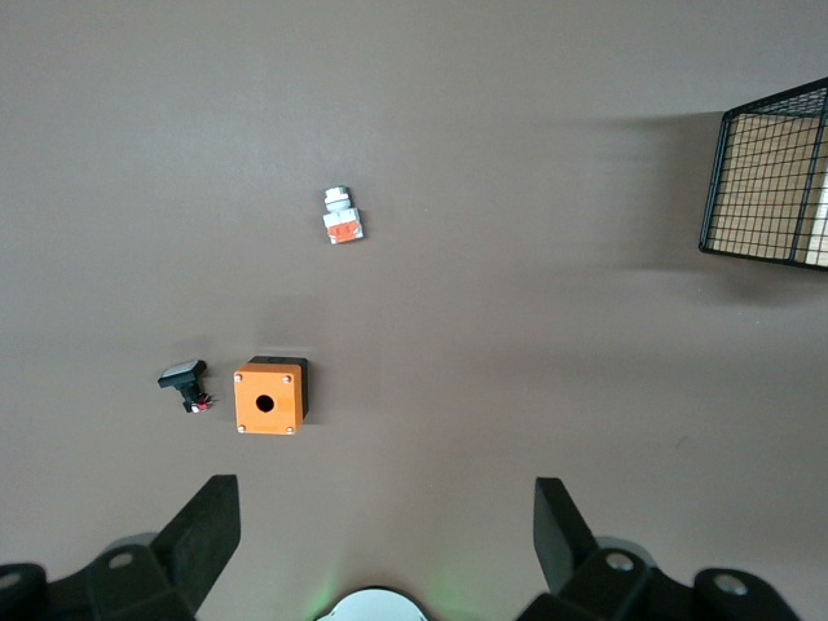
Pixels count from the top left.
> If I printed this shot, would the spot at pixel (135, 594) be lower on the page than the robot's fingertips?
Yes.
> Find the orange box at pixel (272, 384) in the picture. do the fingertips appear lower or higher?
The fingertips are lower in the picture.
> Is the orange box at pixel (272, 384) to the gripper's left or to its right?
The lateral correction needed for the orange box at pixel (272, 384) is to the left.
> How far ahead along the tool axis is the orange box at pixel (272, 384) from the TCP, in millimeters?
The gripper's remaining advance to be level with the orange box at pixel (272, 384) is 417 millimeters.
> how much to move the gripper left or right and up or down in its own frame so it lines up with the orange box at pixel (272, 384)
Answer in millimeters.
To line the gripper up with the orange box at pixel (272, 384) in its own frame, it should move 160 millimeters left and 55 millimeters down.
